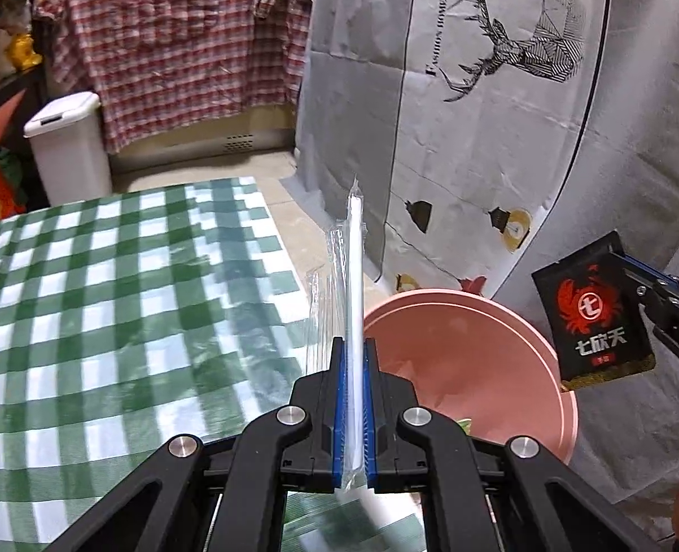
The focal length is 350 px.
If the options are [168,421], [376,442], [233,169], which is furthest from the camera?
[233,169]

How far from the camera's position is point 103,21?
0.583 m

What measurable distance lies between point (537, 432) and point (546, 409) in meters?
0.028

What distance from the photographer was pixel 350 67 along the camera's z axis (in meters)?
0.655

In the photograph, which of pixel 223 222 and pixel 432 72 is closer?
pixel 223 222

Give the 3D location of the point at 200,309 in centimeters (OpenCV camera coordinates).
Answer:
(-11.7, 2.9, 27.7)

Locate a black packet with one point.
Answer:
(595, 314)

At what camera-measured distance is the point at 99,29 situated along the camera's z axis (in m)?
0.590

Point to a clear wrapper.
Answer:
[349, 253]

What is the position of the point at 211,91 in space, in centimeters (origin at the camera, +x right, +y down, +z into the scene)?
(-39.0, -54.5, 88.4)

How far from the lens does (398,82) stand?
20.59 inches

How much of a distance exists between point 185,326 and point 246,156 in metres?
1.036

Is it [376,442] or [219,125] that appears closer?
[376,442]

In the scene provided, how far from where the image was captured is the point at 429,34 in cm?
42.1

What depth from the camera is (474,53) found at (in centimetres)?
36.9

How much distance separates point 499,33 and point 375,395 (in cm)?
44.5

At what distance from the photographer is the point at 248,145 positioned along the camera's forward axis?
3.805 feet

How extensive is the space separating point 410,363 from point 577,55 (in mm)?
425

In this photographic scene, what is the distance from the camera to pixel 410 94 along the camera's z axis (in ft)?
1.668
